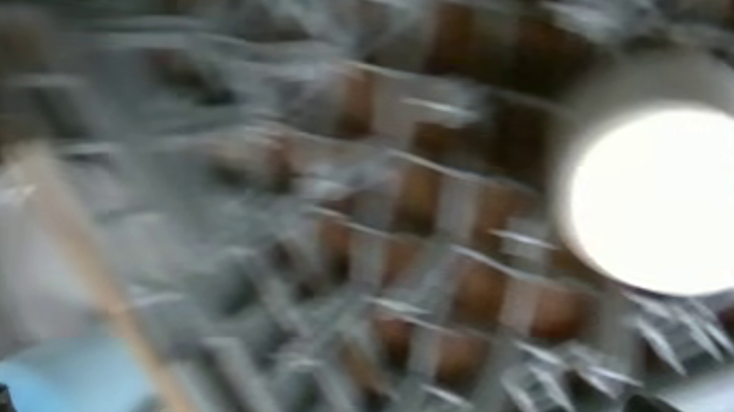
Comparing how far the spot at (353, 314) and the spot at (442, 7) are from the camera, the nearer is the spot at (442, 7).
The camera depth at the spot at (376, 141) is 33.2 cm.
Looking through the camera, the spot at (353, 325) is about 36.0 cm away.
The spot at (459, 391) has a depth from the camera of 34.6 cm.
